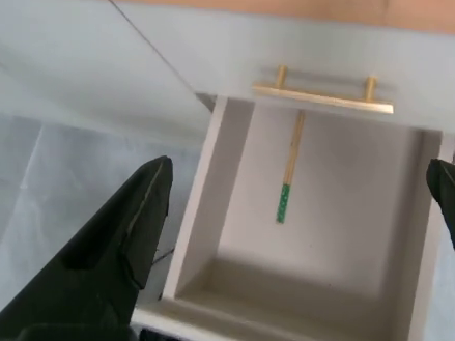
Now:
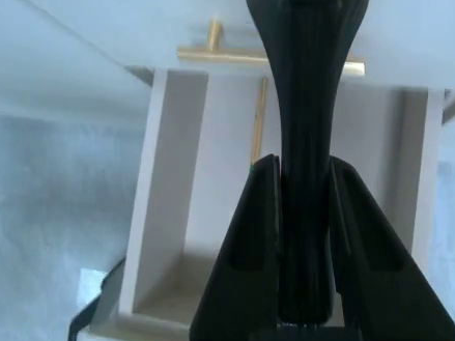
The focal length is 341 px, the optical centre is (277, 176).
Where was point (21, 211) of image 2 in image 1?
[61, 212]
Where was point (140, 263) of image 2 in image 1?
[186, 256]
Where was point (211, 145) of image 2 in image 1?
[251, 164]
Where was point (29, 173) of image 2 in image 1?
[74, 177]
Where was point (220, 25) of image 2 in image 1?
[285, 69]
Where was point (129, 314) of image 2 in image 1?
[171, 298]
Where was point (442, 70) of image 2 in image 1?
[453, 116]
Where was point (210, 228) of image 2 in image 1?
[242, 236]
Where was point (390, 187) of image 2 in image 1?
[405, 214]
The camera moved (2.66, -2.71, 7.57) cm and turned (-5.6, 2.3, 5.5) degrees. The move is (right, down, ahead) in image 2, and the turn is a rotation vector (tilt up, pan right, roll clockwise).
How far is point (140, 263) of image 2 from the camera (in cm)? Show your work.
In image 1: (186, 256)
Lens distortion: small
Without the rotation = (186, 256) rotated by (5.6, -2.3, -5.5) degrees = (180, 231)
Shift in x = 180 - 140 = 40 px
Pixels from centre = 180 - 277 = -97 px
Depth = (focal length * move right - pixels from centre * move ahead) / shift = (341 * 2.66 - (-97) * 7.57) / 40 = (907.06 - (-734.29)) / 40 = 1641.35 / 40 = 41.0 cm
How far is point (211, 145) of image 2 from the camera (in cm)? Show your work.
In image 1: (251, 164)
Lens distortion: small
Without the rotation = (251, 164) rotated by (5.6, -2.3, -5.5) degrees = (234, 134)
Shift in x = 234 - 211 = 23 px
Pixels from centre = 234 - 277 = -43 px
Depth = (focal length * move right - pixels from centre * move ahead) / shift = (341 * 2.66 - (-43) * 7.57) / 23 = (907.06 - (-325.51)) / 23 = 1232.57 / 23 = 53.6 cm
